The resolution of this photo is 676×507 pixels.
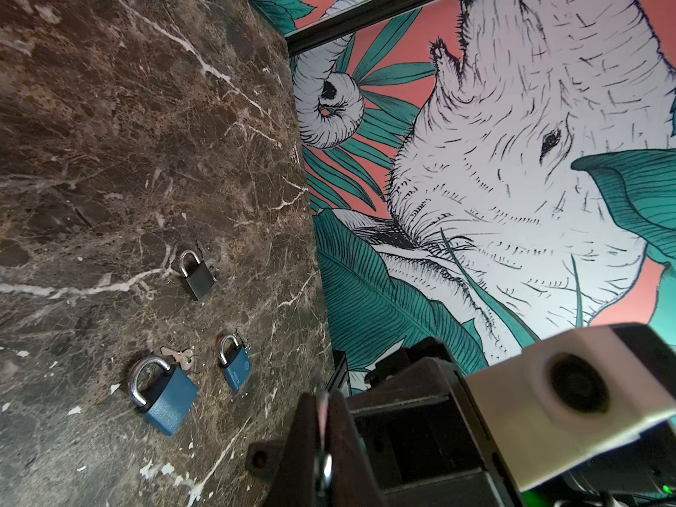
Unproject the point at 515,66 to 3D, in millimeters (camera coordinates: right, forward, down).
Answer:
(333, 551, -331)

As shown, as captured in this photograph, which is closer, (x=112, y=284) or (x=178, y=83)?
(x=112, y=284)

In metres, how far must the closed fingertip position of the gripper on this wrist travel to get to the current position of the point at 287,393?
0.434

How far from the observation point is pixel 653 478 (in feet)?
0.521

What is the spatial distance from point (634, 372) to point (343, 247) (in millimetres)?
621

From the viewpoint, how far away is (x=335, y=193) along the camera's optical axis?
701 mm

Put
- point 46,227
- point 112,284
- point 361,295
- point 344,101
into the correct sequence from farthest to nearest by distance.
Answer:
1. point 361,295
2. point 344,101
3. point 112,284
4. point 46,227

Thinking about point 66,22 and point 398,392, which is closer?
point 398,392

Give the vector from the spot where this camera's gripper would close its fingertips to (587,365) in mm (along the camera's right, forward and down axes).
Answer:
(103, 23, -8)

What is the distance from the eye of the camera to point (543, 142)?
0.560 meters

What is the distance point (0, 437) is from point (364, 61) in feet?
2.414

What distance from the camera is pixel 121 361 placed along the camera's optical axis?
0.234 metres

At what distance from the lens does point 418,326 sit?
0.698 m

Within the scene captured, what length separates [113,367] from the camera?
227 millimetres

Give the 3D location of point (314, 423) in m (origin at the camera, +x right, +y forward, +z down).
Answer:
(-0.007, 0.078, 0.043)

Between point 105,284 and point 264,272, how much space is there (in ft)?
0.770

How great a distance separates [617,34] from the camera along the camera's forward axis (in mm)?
502

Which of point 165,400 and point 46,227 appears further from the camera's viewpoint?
point 165,400

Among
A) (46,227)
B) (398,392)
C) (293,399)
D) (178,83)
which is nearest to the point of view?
(398,392)

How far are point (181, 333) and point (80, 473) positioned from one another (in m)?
0.119

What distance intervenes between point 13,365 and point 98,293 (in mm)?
63

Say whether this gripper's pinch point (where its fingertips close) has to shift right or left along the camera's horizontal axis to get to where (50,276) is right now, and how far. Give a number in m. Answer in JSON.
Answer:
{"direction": "left", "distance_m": 0.199}

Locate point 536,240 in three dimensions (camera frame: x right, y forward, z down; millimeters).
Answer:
(392, 592, -25)

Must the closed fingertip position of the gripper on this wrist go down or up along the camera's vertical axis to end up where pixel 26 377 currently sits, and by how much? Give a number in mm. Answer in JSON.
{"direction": "down", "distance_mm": 29}

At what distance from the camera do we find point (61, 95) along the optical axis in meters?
0.202

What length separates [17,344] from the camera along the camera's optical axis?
0.173 m

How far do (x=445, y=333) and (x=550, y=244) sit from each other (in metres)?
0.271
